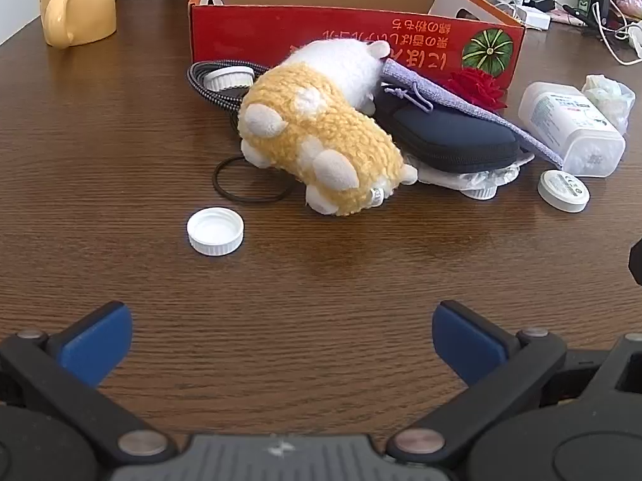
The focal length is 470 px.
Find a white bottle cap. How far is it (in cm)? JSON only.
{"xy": [214, 232], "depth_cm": 24.6}
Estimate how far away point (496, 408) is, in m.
0.07
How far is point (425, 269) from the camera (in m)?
0.24
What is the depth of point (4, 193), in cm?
27.7
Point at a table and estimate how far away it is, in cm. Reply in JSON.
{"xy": [1, 146], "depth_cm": 32.4}
